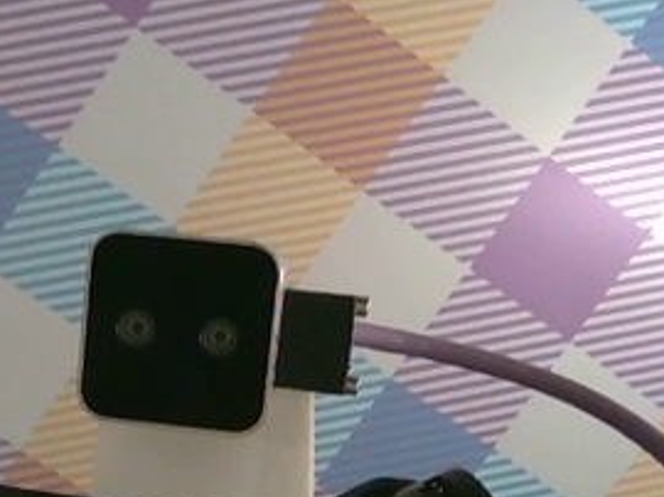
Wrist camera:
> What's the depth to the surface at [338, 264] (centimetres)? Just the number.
63.9
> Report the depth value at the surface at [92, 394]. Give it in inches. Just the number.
8.1
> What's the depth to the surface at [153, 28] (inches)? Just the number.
23.9
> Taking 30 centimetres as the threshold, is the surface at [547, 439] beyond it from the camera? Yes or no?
Yes
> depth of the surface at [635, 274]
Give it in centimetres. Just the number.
67.9
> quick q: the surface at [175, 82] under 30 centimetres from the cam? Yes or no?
No
